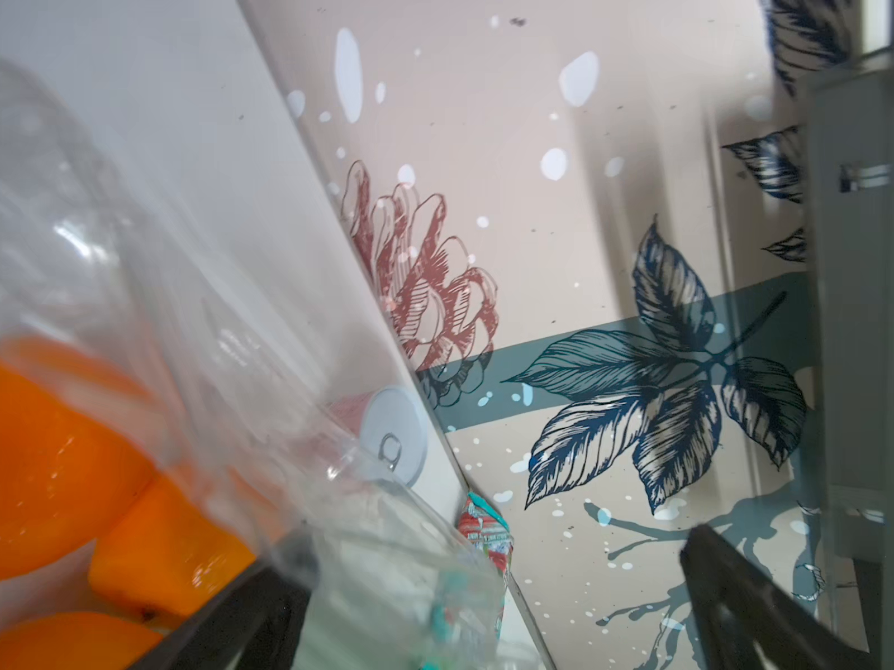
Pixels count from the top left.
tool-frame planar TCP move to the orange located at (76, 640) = Left by 14.4 cm and down by 5.6 cm
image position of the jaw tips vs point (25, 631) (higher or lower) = Higher
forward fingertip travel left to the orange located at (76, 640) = 0.6 cm
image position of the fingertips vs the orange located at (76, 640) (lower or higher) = Higher
